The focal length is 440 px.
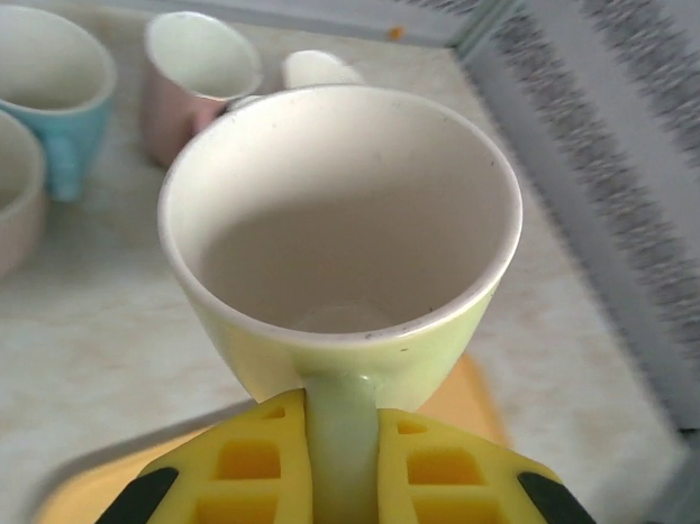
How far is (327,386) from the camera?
0.082 meters

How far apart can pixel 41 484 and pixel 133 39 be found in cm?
39.4

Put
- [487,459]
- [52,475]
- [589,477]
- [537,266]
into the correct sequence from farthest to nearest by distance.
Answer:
[537,266] > [589,477] > [52,475] > [487,459]

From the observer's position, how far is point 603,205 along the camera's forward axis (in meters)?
0.685

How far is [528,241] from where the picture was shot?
625mm

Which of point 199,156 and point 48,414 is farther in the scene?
point 48,414

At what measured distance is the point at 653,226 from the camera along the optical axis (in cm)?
63.7

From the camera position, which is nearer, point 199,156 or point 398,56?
point 199,156

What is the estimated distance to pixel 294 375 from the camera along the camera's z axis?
0.286ft

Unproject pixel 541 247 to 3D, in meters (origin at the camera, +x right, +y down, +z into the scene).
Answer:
(0.274, -0.021, 0.635)

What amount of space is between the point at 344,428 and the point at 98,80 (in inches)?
12.20

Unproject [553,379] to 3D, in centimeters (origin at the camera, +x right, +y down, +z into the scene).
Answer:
(24.3, 14.1, 52.8)

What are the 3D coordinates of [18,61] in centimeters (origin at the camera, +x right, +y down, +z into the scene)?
(-21.5, -13.0, 28.1)

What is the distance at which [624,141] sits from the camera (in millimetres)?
646

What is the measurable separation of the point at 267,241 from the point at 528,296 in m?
0.504

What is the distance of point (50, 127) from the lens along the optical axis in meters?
0.256

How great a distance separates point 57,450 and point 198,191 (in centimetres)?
25.5

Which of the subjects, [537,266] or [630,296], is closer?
[537,266]

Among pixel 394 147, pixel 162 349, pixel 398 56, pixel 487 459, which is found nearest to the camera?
pixel 487 459

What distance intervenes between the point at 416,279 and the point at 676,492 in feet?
2.044

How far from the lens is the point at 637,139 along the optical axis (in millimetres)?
632

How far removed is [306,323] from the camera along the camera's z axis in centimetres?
16.3

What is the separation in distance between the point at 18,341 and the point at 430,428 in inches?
12.23
